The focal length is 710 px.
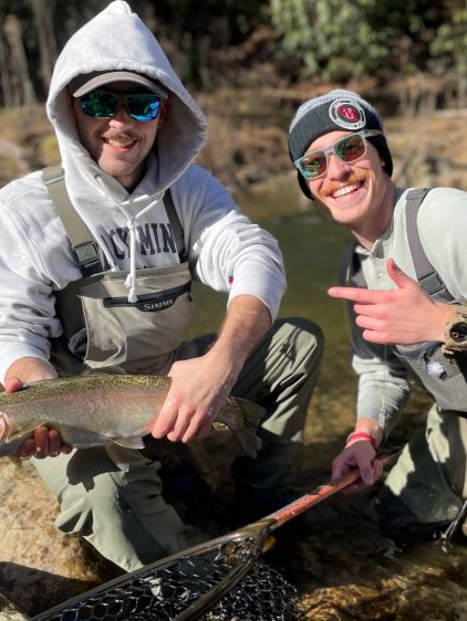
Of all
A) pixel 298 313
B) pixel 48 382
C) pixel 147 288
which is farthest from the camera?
pixel 298 313

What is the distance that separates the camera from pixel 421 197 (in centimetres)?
322

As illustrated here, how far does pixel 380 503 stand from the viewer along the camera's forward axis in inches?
156

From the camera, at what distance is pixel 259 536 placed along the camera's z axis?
2717 millimetres

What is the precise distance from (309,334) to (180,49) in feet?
66.3

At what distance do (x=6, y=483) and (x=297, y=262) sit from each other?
270 inches

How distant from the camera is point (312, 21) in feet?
68.2

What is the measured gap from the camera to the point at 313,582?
11.2 ft

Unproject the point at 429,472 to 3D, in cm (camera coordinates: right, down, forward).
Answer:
(108, 89, 388)

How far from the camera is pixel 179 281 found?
3412 millimetres

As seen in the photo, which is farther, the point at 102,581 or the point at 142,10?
the point at 142,10

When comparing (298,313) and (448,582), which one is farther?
(298,313)

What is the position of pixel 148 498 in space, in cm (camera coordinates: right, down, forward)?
(-37, 83, 309)

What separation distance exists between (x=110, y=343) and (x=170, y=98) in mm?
1236

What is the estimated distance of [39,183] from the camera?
3.25 m

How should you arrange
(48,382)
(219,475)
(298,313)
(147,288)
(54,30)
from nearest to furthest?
(48,382) < (147,288) < (219,475) < (298,313) < (54,30)

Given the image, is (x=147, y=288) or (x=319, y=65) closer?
(x=147, y=288)

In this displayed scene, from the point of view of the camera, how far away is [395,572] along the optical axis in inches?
138

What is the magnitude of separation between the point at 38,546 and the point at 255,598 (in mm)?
1118

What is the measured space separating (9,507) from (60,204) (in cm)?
151

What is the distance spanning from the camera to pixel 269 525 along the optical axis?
2807mm

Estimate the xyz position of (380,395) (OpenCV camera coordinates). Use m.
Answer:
(0.77, 0.44, 3.71)

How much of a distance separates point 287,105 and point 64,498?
18.9 m
